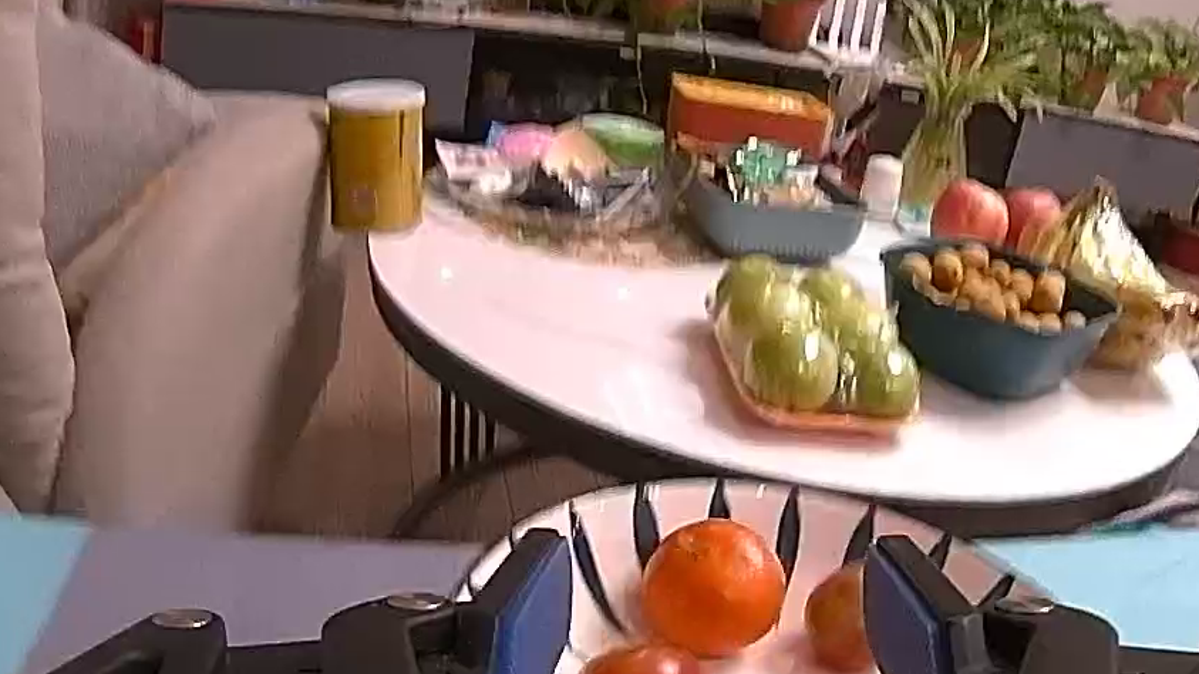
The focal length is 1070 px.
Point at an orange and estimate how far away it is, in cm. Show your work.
Position in the image: (713, 585)
Endpoints: (650, 559), (778, 616)
Span in pixels = √((778 - 650)² + (616 - 559)²) = 140 px
Actual span ≈ 4.0 cm
Depth = focal length · actual span / span in pixels = 1070 · 4.0 / 140 = 30.6 cm
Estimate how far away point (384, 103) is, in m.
0.87
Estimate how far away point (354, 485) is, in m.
1.29
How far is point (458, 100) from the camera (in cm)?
224.6
